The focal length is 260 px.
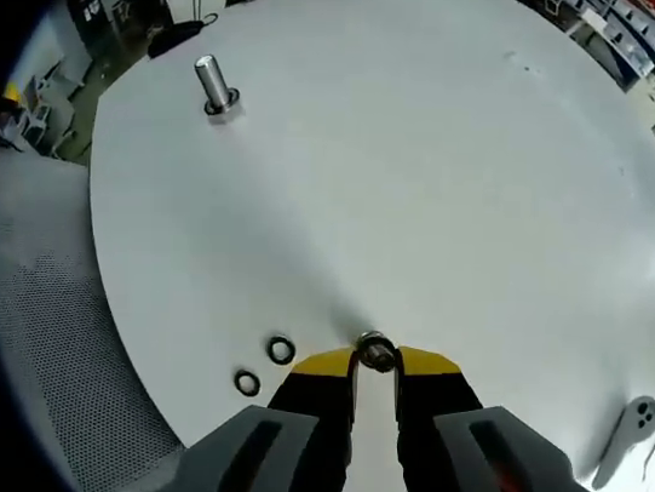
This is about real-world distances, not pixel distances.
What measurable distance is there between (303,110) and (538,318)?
0.27 m

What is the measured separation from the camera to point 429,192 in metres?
0.18

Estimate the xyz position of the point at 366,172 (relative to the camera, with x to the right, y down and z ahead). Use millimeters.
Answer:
(28, -55, 185)

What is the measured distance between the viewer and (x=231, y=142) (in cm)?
20.1

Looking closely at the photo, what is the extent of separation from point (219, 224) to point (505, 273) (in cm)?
21.9

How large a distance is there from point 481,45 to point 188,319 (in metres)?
0.49

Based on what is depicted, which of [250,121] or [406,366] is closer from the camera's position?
[406,366]

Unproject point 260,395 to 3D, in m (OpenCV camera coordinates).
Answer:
(-0.048, 0.100, 0.148)

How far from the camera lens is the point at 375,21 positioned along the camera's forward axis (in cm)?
25.7

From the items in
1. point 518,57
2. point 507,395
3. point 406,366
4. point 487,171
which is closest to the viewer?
point 406,366

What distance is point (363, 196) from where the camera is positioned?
180 millimetres

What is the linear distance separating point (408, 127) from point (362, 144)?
4.6 centimetres

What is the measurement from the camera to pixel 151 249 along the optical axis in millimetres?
180

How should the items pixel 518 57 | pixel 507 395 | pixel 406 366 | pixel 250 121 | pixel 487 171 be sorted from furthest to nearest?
1. pixel 518 57
2. pixel 250 121
3. pixel 487 171
4. pixel 507 395
5. pixel 406 366

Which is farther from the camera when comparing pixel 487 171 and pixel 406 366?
pixel 487 171

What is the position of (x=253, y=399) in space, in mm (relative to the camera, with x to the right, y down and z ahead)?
(-54, 104, 147)

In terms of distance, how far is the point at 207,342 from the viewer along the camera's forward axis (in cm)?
15.9

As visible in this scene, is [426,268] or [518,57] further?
[518,57]

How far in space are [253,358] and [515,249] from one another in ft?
0.69

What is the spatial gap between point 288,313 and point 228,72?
0.27 meters

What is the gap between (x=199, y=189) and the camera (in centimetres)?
19.1

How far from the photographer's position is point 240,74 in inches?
9.06

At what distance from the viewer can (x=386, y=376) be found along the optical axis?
0.484 ft
